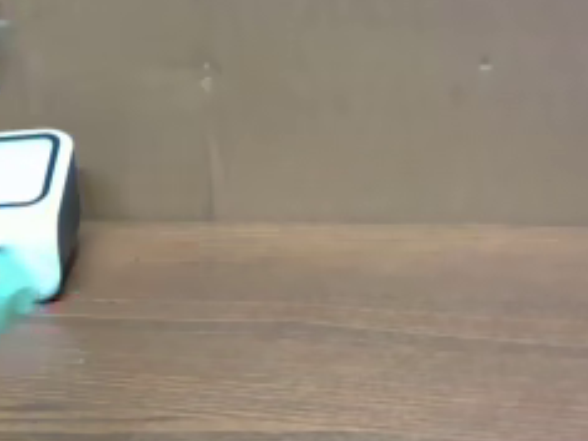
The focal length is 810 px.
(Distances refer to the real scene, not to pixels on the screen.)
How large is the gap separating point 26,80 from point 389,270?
31.8cm

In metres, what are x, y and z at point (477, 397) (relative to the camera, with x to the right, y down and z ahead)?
(0.089, 0.090, 0.434)

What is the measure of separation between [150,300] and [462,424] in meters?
0.219

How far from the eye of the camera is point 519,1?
567 millimetres

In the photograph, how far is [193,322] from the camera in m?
0.506

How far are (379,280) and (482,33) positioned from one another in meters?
0.176

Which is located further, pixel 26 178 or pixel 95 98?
pixel 95 98

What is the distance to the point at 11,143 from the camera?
1.898 ft

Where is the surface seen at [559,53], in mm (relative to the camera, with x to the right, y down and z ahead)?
(165, -107, 577)

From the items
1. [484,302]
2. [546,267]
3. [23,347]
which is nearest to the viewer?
[23,347]

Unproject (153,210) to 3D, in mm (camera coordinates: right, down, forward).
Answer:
(-117, -8, 661)

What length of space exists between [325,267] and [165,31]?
0.209 m

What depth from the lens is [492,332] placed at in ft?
1.608

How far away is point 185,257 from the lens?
1.942 feet

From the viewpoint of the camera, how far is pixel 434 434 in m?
0.405

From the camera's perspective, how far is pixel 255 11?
58.7 centimetres

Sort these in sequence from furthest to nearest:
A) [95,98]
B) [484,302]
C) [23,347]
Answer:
[95,98]
[484,302]
[23,347]

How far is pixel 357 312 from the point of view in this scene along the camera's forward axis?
0.513 m

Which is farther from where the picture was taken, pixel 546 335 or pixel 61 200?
pixel 61 200

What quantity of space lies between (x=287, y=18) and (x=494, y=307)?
24.0 cm

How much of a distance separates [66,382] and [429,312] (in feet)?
0.726

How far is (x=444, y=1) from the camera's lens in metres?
0.571

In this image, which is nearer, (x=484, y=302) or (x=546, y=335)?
(x=546, y=335)
